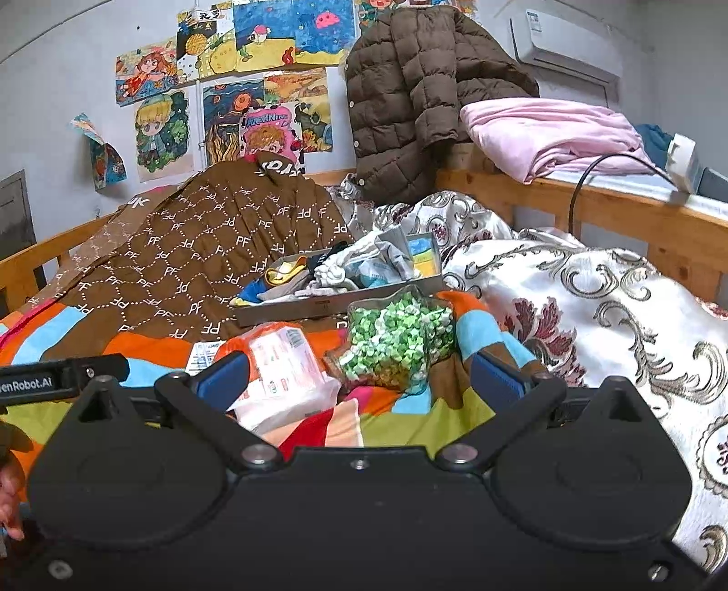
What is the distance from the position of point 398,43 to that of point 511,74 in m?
0.597

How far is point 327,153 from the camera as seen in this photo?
1535 mm

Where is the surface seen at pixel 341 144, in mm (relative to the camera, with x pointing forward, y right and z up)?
(1541, -135, 667)

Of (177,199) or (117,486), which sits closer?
(117,486)

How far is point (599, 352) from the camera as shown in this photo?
413mm

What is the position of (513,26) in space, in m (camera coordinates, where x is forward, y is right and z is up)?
(1.453, 0.874, 1.543)

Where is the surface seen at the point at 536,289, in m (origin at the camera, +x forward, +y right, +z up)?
(0.530, 0.287, -0.012)

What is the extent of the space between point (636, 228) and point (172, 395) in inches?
29.14

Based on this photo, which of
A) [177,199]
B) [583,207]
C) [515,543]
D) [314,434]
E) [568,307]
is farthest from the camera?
[177,199]

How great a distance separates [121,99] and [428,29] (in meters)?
1.537

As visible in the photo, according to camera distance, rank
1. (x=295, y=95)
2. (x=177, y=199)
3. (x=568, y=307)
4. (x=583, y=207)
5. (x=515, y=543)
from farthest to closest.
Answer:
(x=295, y=95)
(x=177, y=199)
(x=583, y=207)
(x=568, y=307)
(x=515, y=543)

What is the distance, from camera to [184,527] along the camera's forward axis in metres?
0.034

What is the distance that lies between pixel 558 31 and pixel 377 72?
138.3cm

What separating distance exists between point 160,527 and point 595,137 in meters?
1.018

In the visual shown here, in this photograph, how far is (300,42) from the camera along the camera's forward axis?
4.358 ft

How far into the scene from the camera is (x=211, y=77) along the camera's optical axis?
49.80 inches

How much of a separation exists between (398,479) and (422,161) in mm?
1306

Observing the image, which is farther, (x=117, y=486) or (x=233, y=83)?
(x=233, y=83)

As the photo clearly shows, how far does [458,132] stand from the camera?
1.070 m

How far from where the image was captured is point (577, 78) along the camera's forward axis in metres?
1.616

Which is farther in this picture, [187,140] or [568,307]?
[187,140]

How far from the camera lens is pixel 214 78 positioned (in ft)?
4.170

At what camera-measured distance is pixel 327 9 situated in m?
1.284
